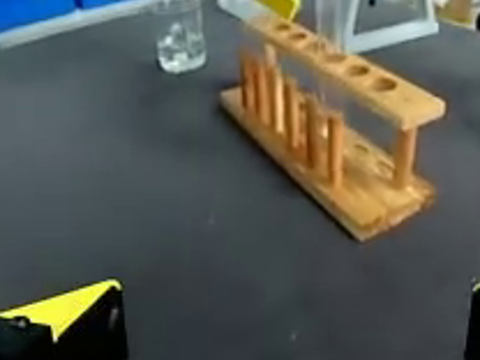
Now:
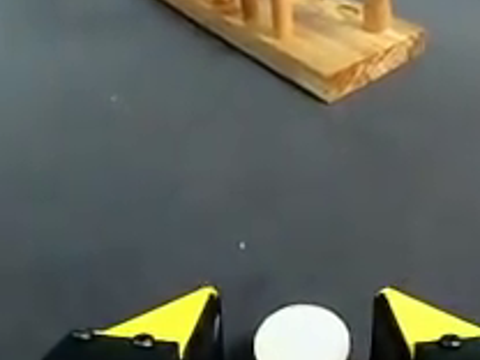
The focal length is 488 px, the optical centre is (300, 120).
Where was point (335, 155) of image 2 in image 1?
[358, 281]
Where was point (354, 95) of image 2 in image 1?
[379, 237]
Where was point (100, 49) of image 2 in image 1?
[197, 171]
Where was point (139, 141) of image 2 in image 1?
[229, 256]
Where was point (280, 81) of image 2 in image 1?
[329, 220]
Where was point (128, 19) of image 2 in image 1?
[217, 145]
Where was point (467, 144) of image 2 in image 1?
[446, 281]
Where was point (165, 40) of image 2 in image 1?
[247, 171]
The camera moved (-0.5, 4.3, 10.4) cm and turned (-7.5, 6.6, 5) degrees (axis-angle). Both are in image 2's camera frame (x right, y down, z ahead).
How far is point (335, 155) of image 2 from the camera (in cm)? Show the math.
Match in image 1: (358, 281)
Lens distortion: too large to triangulate
Estimated depth: about 18.8 cm
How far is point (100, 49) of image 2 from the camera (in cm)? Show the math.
Match in image 1: (197, 171)
Lens distortion: too large to triangulate
Estimated depth: about 27.9 cm
